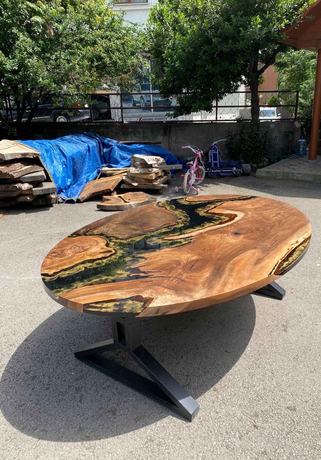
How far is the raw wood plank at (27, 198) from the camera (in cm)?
536.3
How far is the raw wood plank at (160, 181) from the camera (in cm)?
639.1
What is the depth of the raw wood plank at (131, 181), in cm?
636.7
